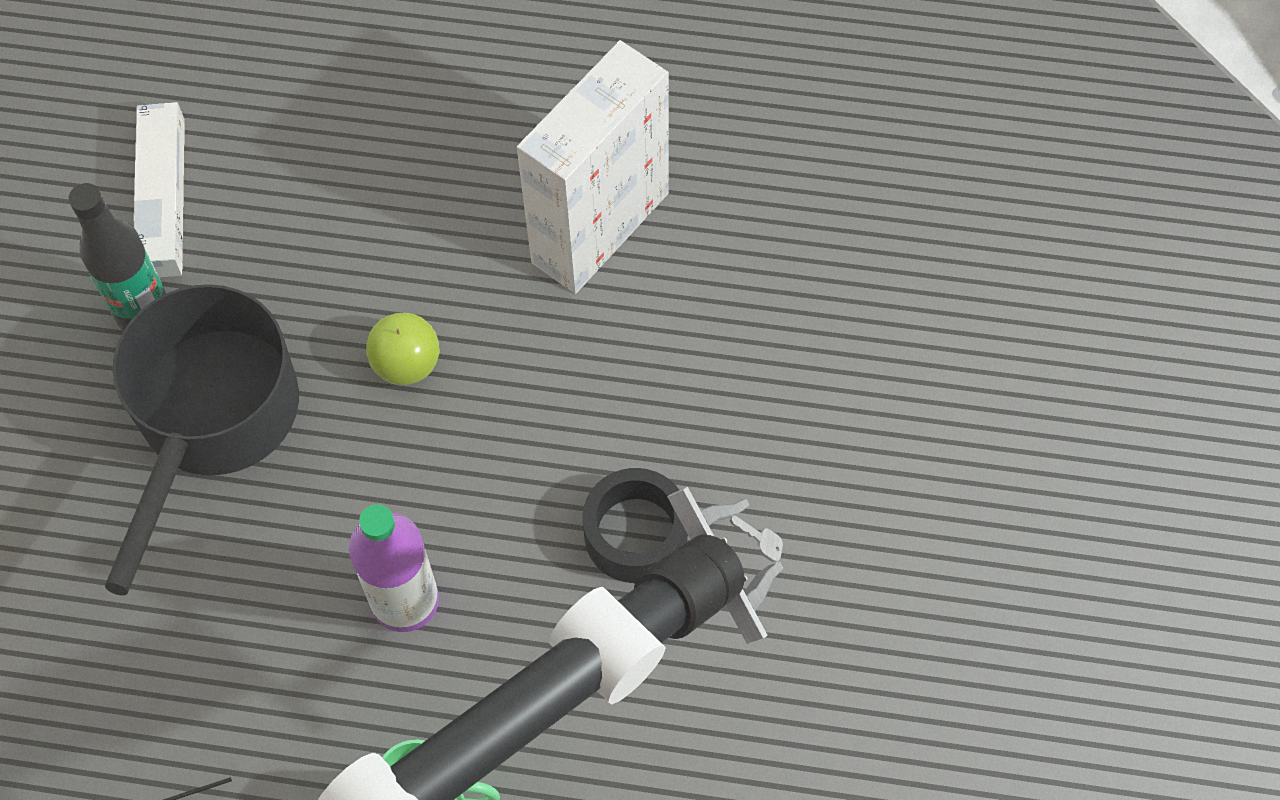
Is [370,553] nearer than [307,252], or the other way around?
[370,553]

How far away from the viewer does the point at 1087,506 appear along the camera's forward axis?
1982 mm

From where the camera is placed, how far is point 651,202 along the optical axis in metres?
2.115

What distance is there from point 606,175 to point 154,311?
47.4 centimetres

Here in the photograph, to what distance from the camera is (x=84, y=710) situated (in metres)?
1.907

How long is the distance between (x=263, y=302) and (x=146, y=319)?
14.0 centimetres

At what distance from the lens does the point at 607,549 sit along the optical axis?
1.918 metres

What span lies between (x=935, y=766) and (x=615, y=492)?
0.404 metres

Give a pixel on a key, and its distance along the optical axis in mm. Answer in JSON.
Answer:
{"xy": [764, 538], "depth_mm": 1637}

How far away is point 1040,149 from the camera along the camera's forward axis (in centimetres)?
216.1

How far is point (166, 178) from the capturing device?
211.8 cm

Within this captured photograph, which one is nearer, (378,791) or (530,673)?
(378,791)

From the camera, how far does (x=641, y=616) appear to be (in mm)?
1490

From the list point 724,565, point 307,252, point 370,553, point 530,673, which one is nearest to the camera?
point 530,673

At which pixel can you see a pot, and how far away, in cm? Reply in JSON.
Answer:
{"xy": [200, 389], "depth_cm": 204.6}

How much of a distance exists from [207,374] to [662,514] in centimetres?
49.4

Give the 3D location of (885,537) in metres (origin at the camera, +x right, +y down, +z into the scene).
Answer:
(0.243, 0.136, 1.971)

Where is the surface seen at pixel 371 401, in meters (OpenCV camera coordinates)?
(-0.275, 0.002, 2.042)

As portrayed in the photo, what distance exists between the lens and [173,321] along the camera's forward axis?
203.1 centimetres
